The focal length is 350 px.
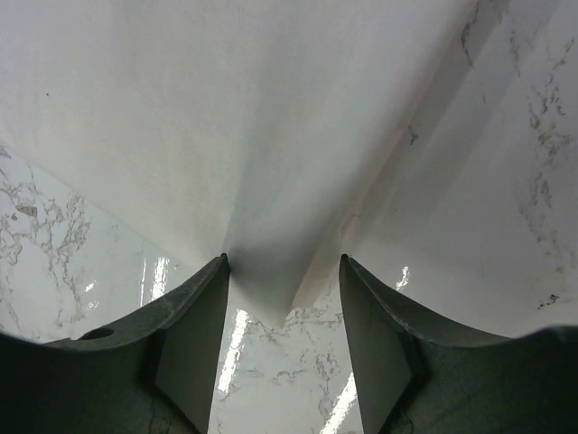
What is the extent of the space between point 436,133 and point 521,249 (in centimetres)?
5.8

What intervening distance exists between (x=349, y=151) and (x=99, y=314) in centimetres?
24.5

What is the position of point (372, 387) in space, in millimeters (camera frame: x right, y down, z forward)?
(23, 46, 95)

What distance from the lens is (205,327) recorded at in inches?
4.22

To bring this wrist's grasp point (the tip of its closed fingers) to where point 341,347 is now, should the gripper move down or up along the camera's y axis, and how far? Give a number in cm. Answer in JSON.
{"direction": "down", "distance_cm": 5.0}

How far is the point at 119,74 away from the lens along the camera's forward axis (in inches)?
6.20

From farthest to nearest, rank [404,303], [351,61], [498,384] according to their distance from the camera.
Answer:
1. [351,61]
2. [404,303]
3. [498,384]

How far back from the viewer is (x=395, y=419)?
0.250ft

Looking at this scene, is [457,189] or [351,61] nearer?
[351,61]

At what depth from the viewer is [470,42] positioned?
0.409 feet

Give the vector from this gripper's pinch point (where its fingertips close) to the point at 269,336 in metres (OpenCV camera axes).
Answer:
(-0.009, 0.050, 0.061)

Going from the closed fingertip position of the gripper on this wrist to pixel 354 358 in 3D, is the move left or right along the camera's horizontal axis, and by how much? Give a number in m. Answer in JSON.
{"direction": "right", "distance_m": 0.025}

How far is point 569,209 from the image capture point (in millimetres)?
129

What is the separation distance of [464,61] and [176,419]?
0.475 ft

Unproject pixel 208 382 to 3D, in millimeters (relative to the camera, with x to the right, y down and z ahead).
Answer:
(-25, 53, 112)

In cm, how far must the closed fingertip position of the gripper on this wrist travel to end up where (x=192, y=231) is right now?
4.7

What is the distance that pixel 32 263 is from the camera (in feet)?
0.95

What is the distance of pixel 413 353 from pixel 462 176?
0.321 ft

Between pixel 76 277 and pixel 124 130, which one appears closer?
pixel 124 130

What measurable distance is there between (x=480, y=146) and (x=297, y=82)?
74 mm

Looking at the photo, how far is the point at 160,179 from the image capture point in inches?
6.35

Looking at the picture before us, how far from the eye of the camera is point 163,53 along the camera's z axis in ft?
0.49

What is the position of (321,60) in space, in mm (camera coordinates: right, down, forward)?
(12, -55, 122)

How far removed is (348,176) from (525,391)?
9.8 cm

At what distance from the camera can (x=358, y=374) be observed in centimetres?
11.4

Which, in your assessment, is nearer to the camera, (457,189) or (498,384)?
(498,384)

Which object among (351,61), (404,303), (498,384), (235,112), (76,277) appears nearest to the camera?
(498,384)
